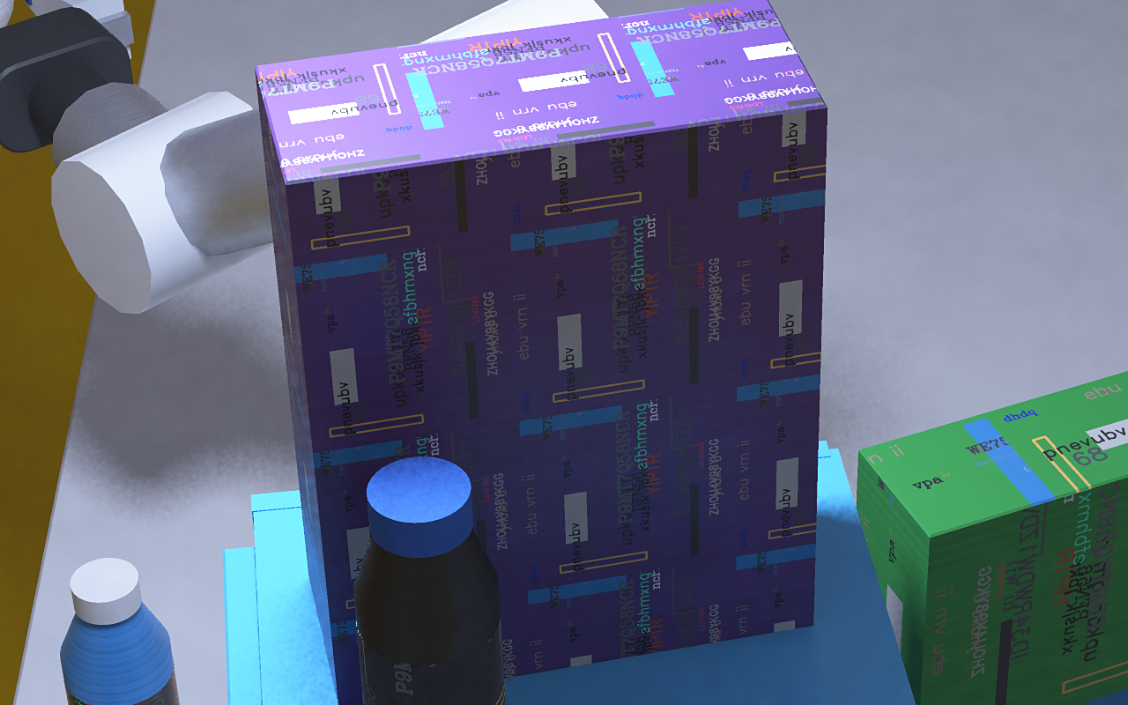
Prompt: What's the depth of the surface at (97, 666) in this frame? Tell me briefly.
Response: Estimated at 1318 millimetres.

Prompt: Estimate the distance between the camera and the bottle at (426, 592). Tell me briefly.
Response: Approximately 859 millimetres.

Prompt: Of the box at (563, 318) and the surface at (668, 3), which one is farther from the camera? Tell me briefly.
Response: Probably the surface at (668, 3).

